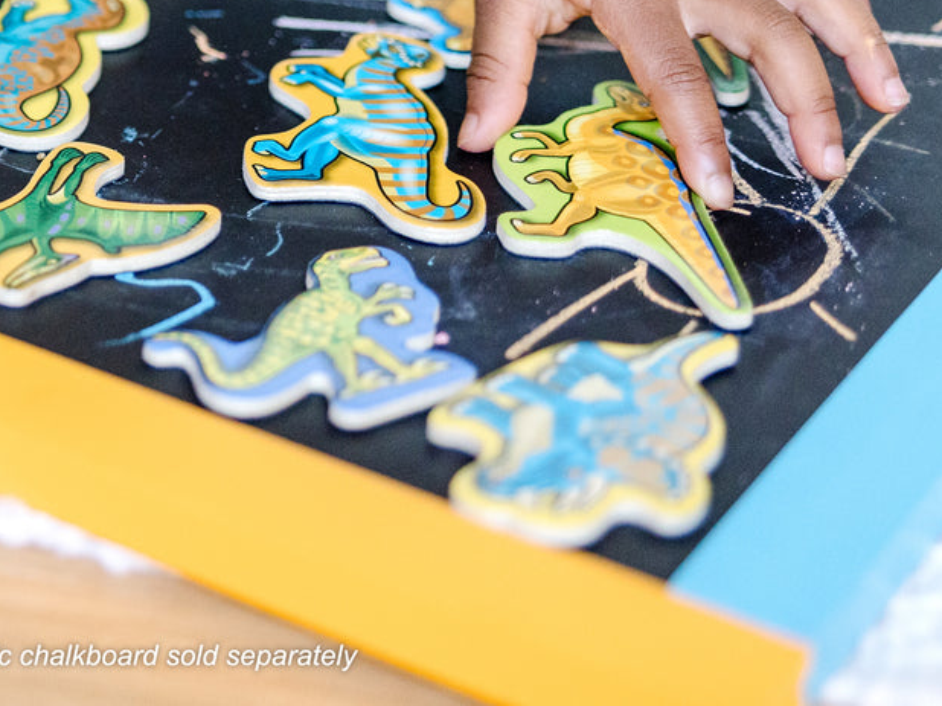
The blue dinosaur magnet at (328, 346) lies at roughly 46 cm from the camera.
